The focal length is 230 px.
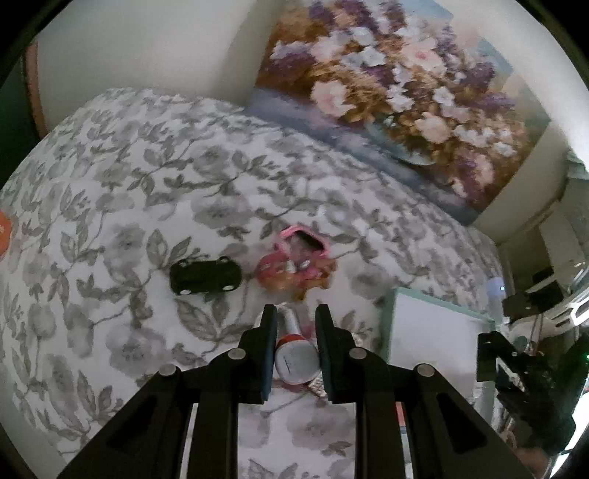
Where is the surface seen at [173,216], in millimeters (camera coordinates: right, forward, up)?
(-151, 252, 45)

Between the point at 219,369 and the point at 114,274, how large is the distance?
0.223m

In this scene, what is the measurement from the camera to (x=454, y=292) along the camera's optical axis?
1.106 ft

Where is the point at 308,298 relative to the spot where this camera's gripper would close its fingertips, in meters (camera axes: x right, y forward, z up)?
(0.017, 0.127, -0.018)

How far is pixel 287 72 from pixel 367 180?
0.260m

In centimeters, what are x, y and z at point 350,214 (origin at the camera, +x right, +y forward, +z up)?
(8.8, 33.9, 6.0)

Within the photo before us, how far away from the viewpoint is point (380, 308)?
10.95 inches

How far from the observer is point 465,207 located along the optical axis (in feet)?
1.382

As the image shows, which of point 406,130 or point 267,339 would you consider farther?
point 406,130

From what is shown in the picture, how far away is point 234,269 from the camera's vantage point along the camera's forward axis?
22.7cm

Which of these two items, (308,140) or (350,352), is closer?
(350,352)

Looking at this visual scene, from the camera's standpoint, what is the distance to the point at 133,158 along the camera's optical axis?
27.6 centimetres

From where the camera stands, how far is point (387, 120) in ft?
1.149

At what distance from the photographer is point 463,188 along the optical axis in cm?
39.1

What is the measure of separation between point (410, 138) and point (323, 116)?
0.178m

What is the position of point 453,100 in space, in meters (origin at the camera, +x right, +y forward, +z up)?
(0.299, 0.269, 0.285)

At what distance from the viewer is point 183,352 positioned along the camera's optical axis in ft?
0.627

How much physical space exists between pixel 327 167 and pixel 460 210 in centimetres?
35.0

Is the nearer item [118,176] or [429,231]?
[118,176]

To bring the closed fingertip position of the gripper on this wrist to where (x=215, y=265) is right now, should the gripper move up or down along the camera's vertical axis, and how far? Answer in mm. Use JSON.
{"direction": "up", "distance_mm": 22}

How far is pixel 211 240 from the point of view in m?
0.257

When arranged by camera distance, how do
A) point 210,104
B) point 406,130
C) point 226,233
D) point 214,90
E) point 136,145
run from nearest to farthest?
point 226,233 < point 136,145 < point 406,130 < point 210,104 < point 214,90

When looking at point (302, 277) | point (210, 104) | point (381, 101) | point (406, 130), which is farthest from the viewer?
point (210, 104)

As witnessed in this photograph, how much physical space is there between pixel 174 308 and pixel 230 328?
6.4cm

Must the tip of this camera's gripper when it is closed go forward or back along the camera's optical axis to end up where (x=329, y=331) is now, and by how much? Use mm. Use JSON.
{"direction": "back", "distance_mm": 40}

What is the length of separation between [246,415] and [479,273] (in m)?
0.538

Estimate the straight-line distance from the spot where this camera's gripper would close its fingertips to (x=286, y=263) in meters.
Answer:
0.103
